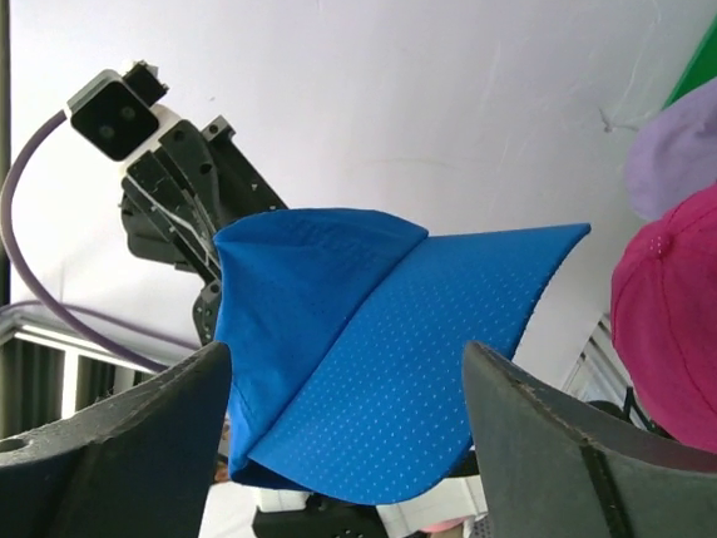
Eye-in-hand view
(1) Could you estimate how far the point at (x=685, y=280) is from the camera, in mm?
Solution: 247 mm
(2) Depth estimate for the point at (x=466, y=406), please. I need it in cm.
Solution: 14.4 cm
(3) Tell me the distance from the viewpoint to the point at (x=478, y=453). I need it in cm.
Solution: 12.9 cm
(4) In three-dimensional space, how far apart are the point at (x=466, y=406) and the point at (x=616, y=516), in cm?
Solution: 8.2 cm
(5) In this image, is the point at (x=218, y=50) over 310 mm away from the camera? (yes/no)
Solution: yes
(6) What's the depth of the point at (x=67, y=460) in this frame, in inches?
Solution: 2.5 in
